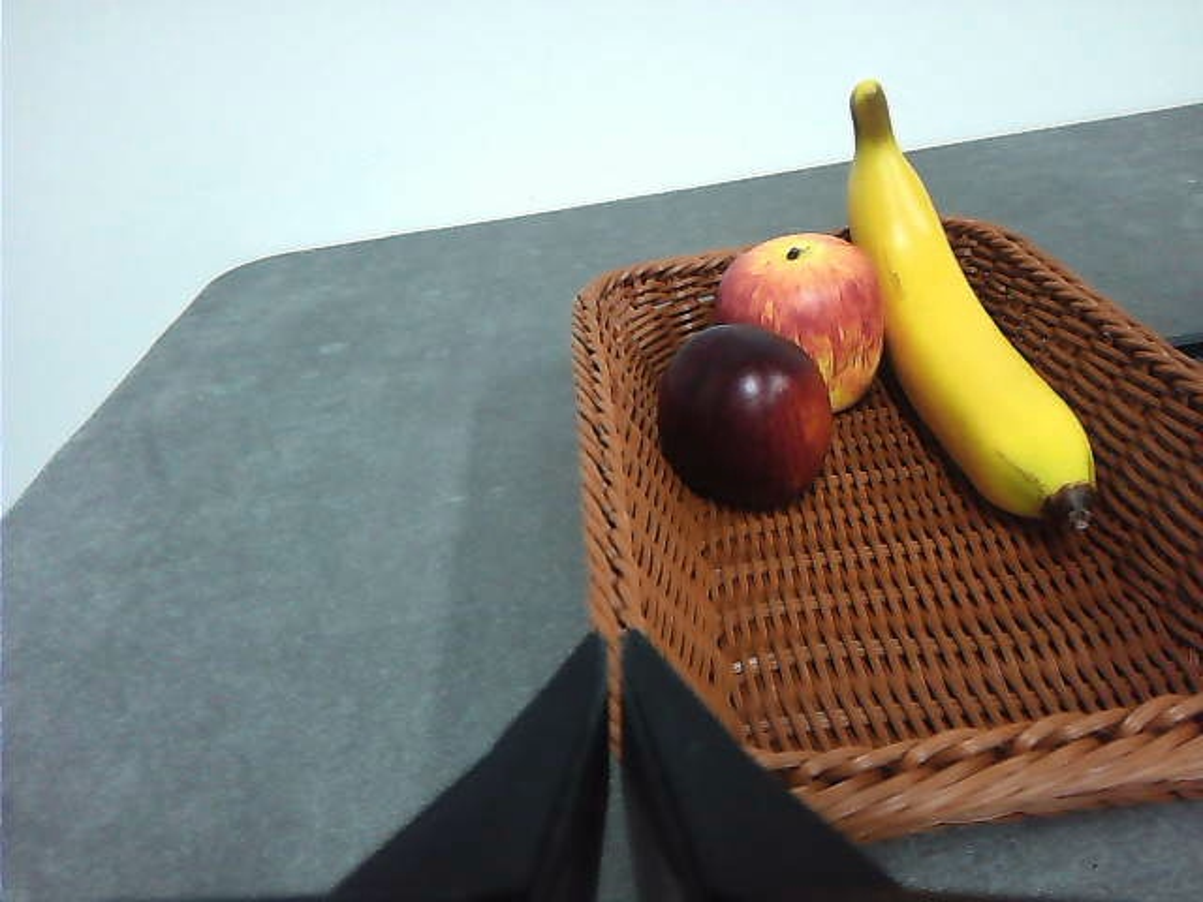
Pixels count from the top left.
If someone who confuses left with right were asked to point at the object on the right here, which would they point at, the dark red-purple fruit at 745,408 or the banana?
the dark red-purple fruit
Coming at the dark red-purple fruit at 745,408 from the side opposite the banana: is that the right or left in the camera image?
left
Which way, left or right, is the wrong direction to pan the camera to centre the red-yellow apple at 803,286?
left
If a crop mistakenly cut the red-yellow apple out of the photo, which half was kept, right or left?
left
